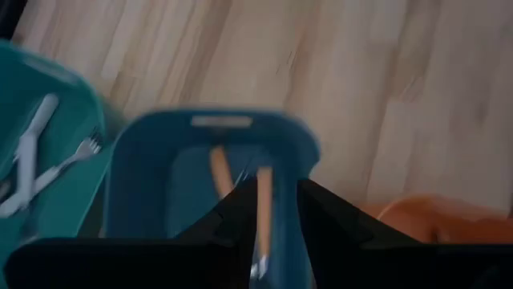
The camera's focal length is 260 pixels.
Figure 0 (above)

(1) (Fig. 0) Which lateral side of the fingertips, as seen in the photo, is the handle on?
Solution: left
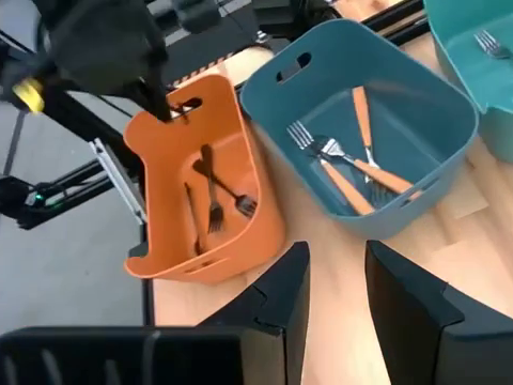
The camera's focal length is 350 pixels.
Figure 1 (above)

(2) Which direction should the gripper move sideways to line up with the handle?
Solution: right
